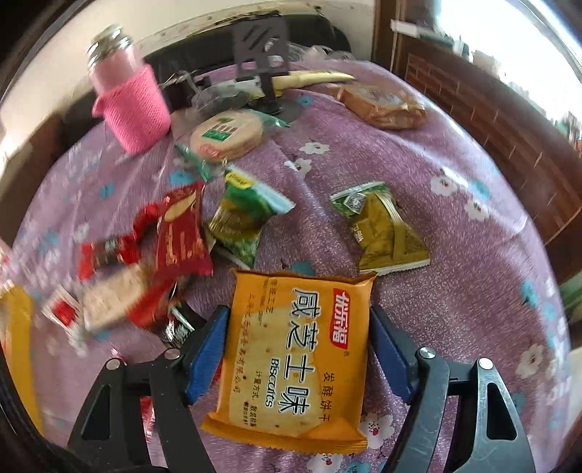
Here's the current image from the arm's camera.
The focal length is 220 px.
Which of these is closer to the viewer: the orange biscuit packet seen at (291, 357) or the purple flowered tablecloth seen at (455, 255)?
=> The orange biscuit packet.
Which of these is closer to the viewer: the pink bottle seen at (131, 106) or pixel (467, 117)?
=> The pink bottle seen at (131, 106).
Which of these is closer to the viewer: pixel (327, 280) or pixel (452, 173)?
=> Pixel (327, 280).
Which of these is closer to the viewer: pixel (265, 161) or pixel (247, 266)?
=> Pixel (247, 266).
Which of these is closer to the viewer: pixel (437, 242) or pixel (139, 325)?
=> Pixel (139, 325).
Distance, the pink bottle seen at (131, 106) to the orange biscuit packet seen at (291, 357), in inches?
=> 11.3 in.
